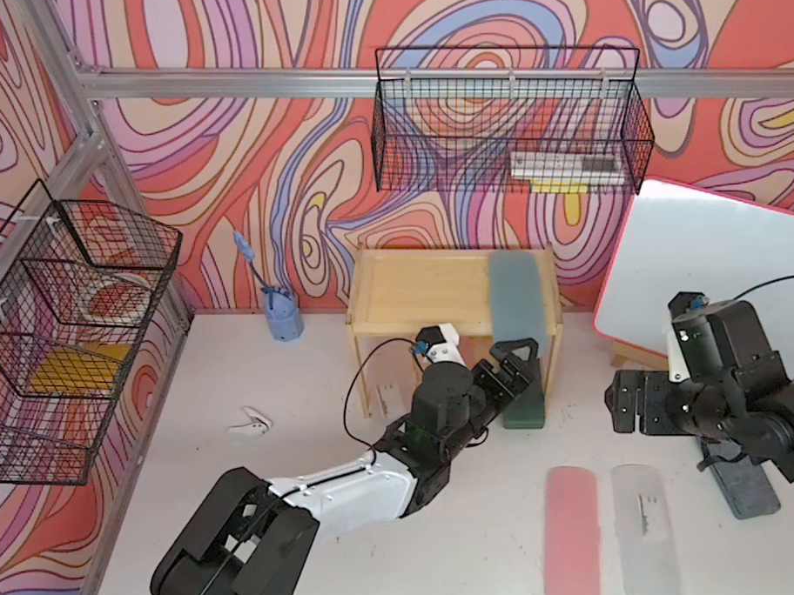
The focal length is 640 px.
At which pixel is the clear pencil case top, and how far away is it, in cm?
(648, 550), 92.4 cm
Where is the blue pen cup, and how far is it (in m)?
(284, 308), 1.130 m
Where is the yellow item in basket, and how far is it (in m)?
(82, 371), 0.732 m
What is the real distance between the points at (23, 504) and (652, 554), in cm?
85.5
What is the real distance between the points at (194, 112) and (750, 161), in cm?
87.7
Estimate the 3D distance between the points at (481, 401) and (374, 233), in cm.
48.8
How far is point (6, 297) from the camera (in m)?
0.739
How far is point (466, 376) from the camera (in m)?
0.706
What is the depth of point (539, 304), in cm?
94.1
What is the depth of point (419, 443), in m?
0.724
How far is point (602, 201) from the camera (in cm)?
109.7
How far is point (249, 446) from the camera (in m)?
1.049
